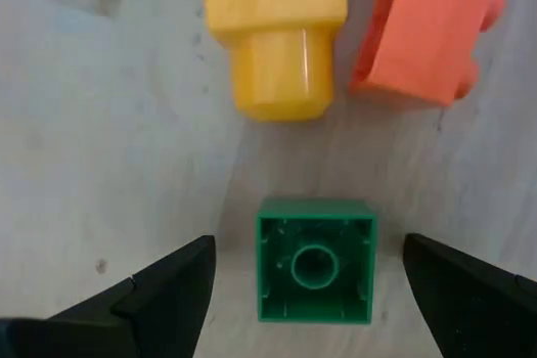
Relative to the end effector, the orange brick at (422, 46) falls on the right.
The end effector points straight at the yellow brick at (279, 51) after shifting 0.009 m left and 0.059 m up.
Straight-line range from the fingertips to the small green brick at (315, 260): 0.018 m.
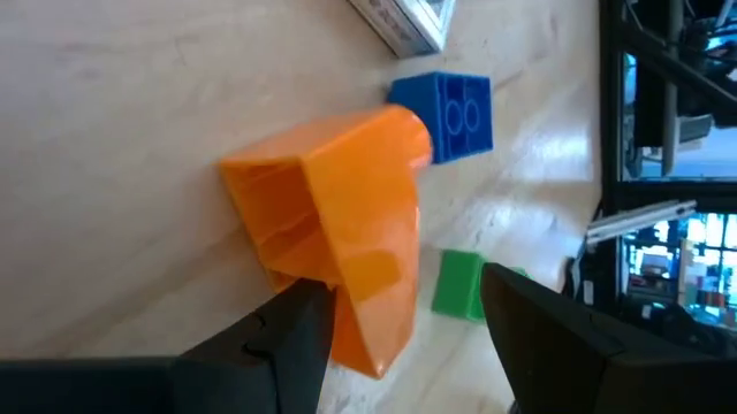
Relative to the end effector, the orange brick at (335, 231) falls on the left.
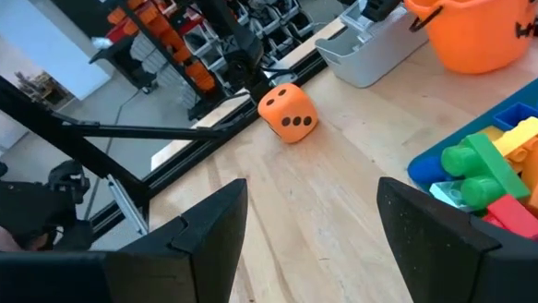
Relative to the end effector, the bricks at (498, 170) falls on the right.
